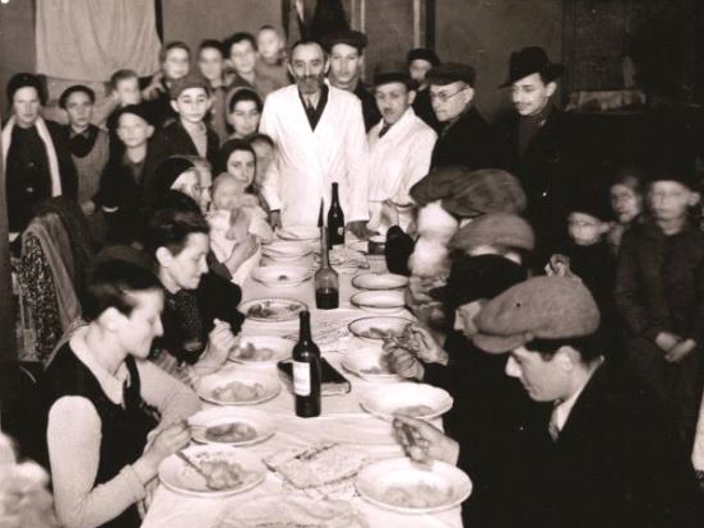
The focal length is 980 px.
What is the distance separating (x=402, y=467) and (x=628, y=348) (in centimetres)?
228

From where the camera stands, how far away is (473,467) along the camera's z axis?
9.66ft

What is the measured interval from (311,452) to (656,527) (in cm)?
92

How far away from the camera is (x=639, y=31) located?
31.6 feet

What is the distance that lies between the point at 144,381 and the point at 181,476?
0.60m

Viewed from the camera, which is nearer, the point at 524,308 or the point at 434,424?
the point at 524,308

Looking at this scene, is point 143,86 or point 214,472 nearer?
point 214,472

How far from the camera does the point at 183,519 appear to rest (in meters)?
2.30

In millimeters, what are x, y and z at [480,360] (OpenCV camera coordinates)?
(442, 333, 3420)

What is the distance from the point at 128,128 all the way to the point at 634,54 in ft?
19.2

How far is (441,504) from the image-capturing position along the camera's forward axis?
7.74 feet

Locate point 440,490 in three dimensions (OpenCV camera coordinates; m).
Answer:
(0.22, 0.57, 2.47)

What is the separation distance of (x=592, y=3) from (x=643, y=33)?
0.57 meters

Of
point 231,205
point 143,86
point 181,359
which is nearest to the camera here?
point 181,359

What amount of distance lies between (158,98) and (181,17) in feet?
10.4

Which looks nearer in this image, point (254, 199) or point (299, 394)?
point (299, 394)

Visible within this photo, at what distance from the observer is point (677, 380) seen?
4.47 meters

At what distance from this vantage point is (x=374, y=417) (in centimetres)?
294

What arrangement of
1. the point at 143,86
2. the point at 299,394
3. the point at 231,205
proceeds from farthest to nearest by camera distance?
the point at 143,86 > the point at 231,205 > the point at 299,394

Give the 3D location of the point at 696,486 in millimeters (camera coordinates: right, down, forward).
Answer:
(786, 508, 2281)

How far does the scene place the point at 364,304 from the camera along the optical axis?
4.16m

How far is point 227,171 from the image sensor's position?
5225mm

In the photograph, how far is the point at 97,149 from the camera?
6.24 metres
